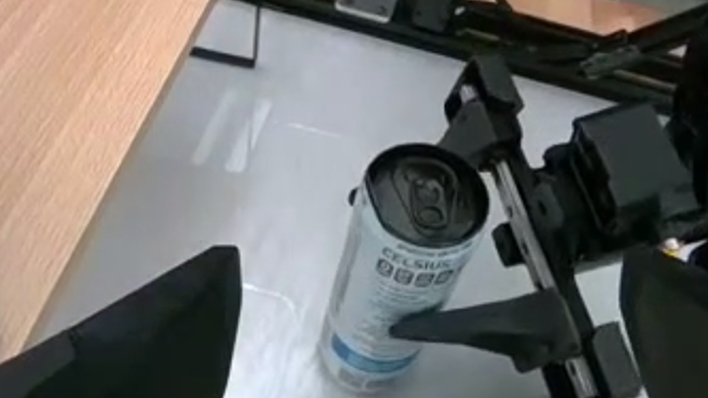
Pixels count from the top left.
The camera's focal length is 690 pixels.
Give me the range from the camera to the spot at pixel (562,98). A rough figure will do.
=> 59 centimetres
Find the distance between the upright can located at (398,271) and the spot at pixel (598,247). A rough figure will do.
=> 9 centimetres
From the camera, how far is the upright can located at (398,271)? A rough figure will do.
=> 30 centimetres
Does the spot at pixel (602,371) lie beyond 10 centimetres of the camera? (yes/no)
=> Yes
What depth would a depth sensor at the camera report for the spot at pixel (288,20)? A rough figure will do.
=> 61 centimetres
